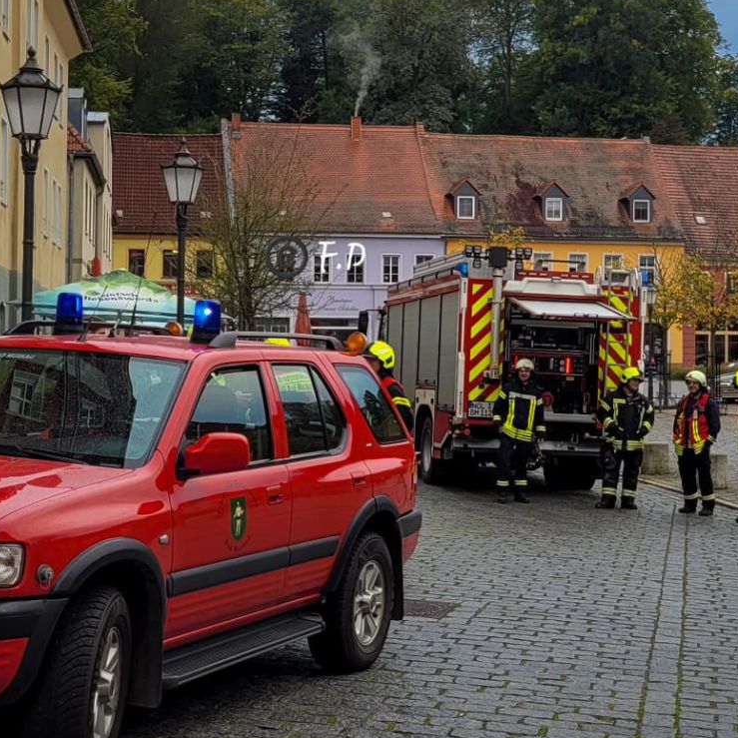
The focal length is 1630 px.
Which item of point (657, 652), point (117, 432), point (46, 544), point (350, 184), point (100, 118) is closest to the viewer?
point (46, 544)

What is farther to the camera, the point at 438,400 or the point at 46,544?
the point at 438,400

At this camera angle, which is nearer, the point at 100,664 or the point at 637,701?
the point at 100,664

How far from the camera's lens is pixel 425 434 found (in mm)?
23872

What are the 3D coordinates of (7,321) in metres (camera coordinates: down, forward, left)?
(-1.01, 34.41, 7.66)

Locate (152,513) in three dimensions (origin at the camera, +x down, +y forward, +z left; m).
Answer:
(0.58, 6.52, 0.87)

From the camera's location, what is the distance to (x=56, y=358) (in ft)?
24.0

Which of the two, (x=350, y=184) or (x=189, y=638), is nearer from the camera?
(x=189, y=638)

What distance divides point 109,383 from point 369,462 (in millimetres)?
2146

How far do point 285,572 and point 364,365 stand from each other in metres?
1.98

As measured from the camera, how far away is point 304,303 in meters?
43.5

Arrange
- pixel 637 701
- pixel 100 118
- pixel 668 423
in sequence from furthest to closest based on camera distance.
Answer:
1. pixel 100 118
2. pixel 668 423
3. pixel 637 701

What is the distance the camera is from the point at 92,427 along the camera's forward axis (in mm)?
6891

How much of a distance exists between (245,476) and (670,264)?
2505 inches

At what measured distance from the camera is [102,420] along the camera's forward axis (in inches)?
273

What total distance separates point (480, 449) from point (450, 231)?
162ft

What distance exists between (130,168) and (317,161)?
8360mm

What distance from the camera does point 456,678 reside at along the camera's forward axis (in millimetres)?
8837

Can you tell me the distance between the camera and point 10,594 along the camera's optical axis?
565 centimetres

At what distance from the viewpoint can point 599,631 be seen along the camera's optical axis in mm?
10713

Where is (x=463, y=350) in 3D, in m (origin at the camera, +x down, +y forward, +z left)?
(-0.25, 21.84, -1.27)

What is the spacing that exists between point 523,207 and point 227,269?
3251 centimetres

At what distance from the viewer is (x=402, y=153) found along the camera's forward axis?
74.1 m
